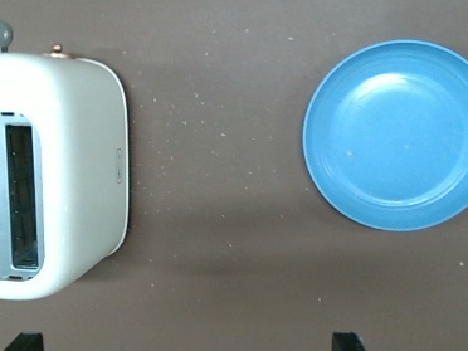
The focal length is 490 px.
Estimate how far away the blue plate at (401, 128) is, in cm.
51.1
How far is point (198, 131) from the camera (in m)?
0.56
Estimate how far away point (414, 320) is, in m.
0.55
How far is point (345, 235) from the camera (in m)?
0.55
